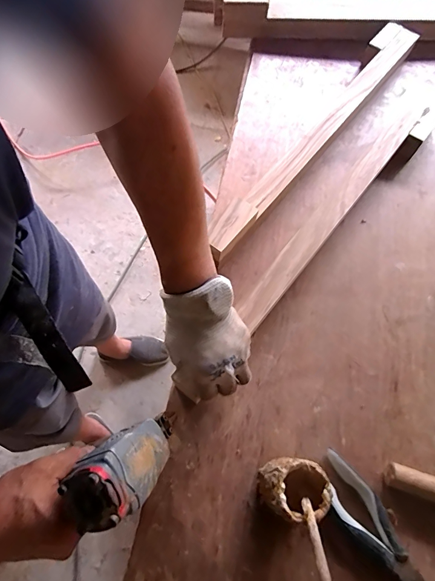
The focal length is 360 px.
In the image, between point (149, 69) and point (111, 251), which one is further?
point (111, 251)

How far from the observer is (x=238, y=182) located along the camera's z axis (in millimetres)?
712

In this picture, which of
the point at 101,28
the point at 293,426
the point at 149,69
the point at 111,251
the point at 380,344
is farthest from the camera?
the point at 111,251

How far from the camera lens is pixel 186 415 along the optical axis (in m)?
0.500

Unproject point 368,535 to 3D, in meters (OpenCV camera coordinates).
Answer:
(0.191, 0.311, 0.450)

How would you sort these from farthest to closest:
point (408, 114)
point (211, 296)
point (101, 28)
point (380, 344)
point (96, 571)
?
point (96, 571) → point (408, 114) → point (380, 344) → point (211, 296) → point (101, 28)

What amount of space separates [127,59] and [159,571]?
54.5 centimetres

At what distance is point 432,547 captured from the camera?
0.462m

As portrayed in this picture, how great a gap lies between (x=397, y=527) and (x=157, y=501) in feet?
1.045

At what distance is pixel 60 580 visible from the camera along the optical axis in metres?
1.087

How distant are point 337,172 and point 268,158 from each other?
0.141 metres

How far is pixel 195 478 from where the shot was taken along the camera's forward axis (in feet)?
1.542

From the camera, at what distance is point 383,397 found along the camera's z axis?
0.550 meters

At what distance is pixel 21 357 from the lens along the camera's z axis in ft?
1.354

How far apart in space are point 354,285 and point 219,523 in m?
0.428

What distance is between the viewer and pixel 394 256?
2.168 ft

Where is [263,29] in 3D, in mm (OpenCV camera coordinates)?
(108, -622, 901)

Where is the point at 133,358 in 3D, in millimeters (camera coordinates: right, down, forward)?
(-324, 263, 1339)

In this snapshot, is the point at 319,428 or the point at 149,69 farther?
the point at 319,428

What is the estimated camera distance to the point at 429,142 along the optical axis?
77.9cm

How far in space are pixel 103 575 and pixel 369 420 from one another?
1.087 metres

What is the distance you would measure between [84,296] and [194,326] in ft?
1.224

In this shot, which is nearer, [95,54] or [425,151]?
[95,54]
